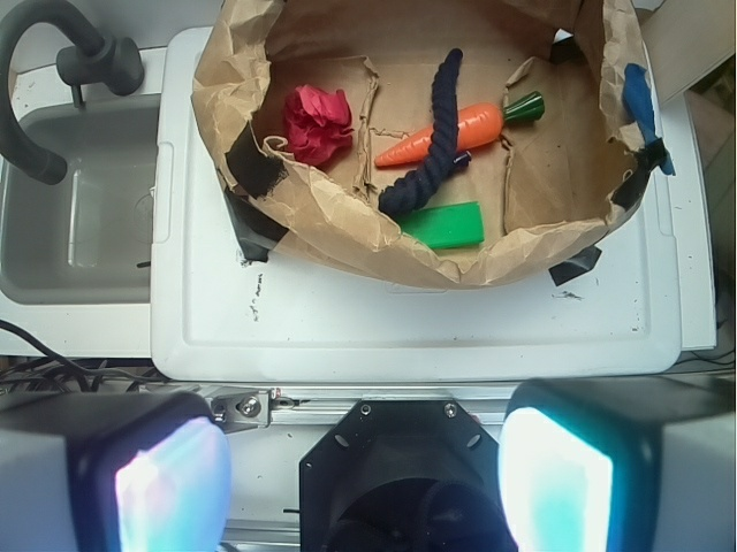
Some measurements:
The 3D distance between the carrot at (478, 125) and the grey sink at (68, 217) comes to 39.8 cm.
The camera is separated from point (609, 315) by 27.4 cm.
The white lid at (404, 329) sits 27.9 cm from the camera.
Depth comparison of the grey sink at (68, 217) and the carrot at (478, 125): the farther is the grey sink.
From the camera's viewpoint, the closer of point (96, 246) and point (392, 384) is point (392, 384).
